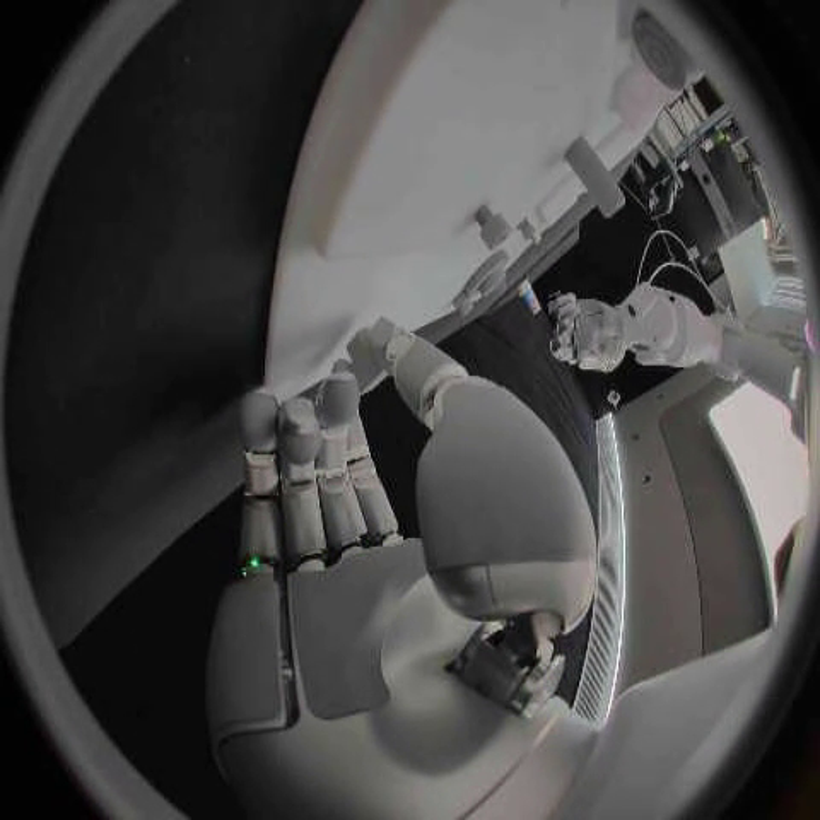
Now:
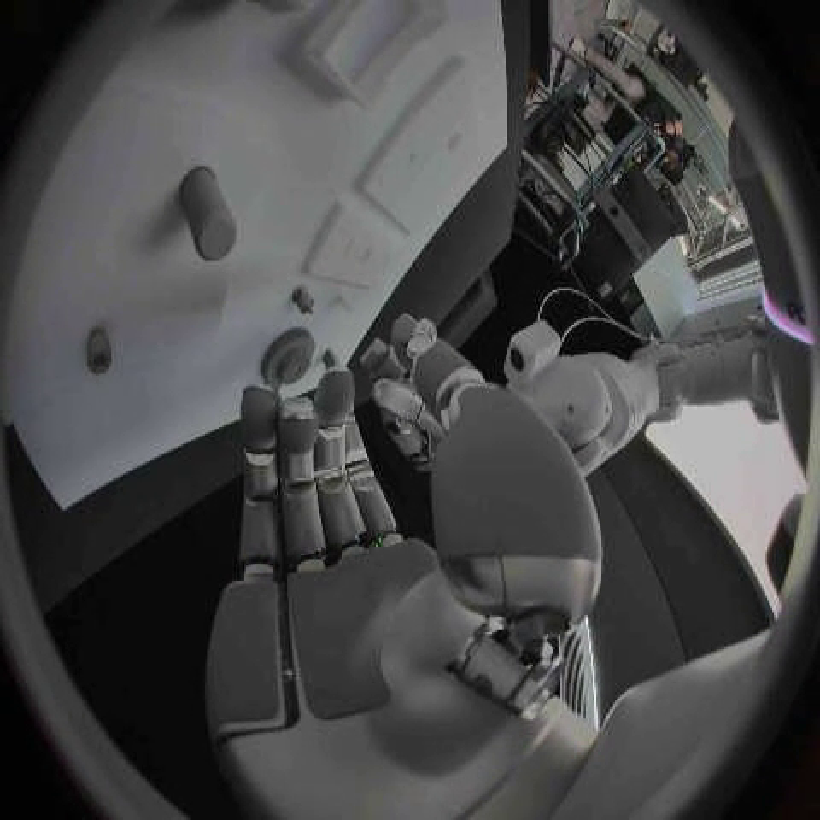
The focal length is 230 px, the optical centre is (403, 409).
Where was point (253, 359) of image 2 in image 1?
[472, 269]
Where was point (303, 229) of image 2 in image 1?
[555, 182]
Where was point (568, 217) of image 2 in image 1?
[662, 171]
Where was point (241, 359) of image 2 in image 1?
[470, 267]
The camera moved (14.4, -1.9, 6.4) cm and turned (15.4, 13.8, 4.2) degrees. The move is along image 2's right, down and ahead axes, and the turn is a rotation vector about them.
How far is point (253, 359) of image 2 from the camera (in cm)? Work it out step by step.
In image 1: (472, 269)
Lens distortion: too large to triangulate
Estimated depth ≈ 18.0 cm
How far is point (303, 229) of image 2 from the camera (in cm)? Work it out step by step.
In image 1: (555, 182)
Lens distortion: too large to triangulate
Estimated depth ≈ 12.7 cm
